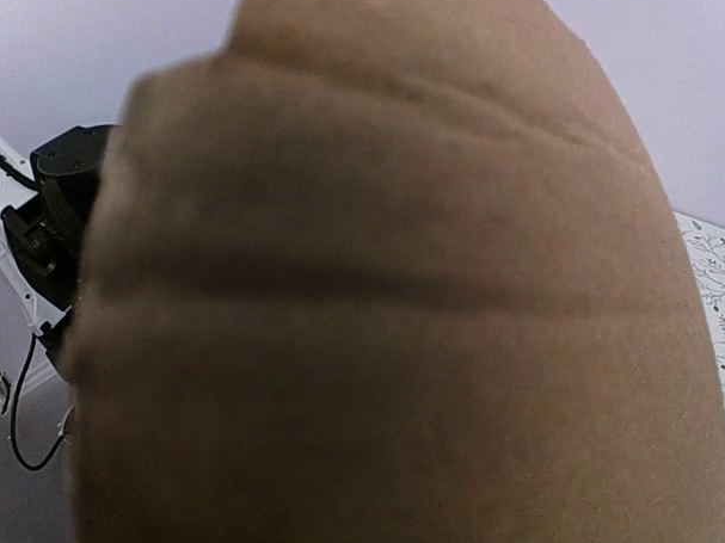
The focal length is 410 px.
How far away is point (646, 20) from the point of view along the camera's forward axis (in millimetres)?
401

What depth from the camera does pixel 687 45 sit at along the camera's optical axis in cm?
37.2

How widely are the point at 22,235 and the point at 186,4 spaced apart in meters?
0.507

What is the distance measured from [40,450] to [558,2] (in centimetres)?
101.5

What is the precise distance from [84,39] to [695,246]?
0.938 m

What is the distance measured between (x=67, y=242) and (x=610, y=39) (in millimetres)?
690

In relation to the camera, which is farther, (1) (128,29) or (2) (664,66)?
(1) (128,29)

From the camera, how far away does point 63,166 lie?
0.531 ft

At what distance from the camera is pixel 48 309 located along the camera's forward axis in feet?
1.165

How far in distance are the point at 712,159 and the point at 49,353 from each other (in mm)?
903

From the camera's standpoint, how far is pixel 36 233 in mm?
214

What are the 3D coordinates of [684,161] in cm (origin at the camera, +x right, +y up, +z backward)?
(48.4, 16.3, -46.3)

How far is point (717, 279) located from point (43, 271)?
0.677 m

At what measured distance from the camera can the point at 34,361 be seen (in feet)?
1.779

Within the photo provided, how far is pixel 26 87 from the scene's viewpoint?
0.419 meters

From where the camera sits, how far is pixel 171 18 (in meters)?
0.510

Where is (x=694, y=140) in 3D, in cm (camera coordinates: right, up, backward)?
(48.3, 18.9, -43.4)

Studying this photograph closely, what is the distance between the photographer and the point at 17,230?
210mm

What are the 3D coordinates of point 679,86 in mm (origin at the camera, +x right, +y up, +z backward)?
(449, 261, -415)
